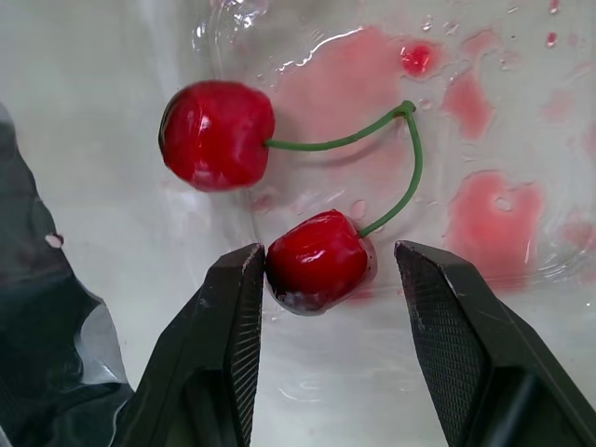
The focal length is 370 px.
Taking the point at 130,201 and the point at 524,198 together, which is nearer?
the point at 524,198

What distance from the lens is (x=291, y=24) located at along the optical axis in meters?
0.102

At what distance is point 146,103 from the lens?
0.116 metres

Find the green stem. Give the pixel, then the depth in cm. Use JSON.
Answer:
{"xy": [417, 163], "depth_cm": 10.3}

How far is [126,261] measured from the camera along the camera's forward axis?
134 mm

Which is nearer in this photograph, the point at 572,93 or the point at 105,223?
the point at 572,93

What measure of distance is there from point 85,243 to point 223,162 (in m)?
0.081

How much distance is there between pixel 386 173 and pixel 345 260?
28 millimetres

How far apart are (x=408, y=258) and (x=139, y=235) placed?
9.2cm

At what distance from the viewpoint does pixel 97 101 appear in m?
0.120

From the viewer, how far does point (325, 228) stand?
0.333 ft

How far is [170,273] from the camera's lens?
131 mm

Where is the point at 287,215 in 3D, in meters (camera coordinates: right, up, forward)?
(-0.004, 0.003, 0.117)

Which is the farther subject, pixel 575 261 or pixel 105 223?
pixel 105 223

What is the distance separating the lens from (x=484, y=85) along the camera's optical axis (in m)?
0.095

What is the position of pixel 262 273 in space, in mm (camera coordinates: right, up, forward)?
(-10, -14, 105)

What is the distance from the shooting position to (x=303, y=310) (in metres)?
0.104

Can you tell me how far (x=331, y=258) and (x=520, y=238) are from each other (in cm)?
5.4
